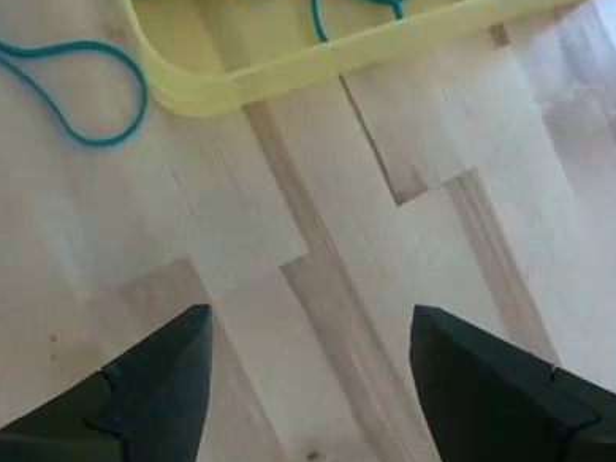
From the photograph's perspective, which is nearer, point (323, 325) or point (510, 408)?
point (510, 408)

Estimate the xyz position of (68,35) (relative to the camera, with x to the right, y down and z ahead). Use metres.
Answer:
(-0.088, -0.072, 0.185)

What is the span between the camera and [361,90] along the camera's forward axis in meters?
0.220

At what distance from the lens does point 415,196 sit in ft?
0.738

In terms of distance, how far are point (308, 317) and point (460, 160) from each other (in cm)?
9.7

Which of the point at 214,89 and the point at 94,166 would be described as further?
the point at 94,166

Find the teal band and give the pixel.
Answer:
(29, 57)

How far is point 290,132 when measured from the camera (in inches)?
8.23

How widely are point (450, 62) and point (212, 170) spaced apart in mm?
118

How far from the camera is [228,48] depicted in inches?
8.00

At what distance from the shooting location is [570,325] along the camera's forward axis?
0.246 m

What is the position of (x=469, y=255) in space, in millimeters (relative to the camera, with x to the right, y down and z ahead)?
(70, 11, 232)

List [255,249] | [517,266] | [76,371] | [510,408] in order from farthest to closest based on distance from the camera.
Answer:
[517,266]
[255,249]
[76,371]
[510,408]

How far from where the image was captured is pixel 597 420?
0.065 metres

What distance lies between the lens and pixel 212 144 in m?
0.199

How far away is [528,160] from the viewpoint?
0.804 ft

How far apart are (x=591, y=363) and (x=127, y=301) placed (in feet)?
0.696

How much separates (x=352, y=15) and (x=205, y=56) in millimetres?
66
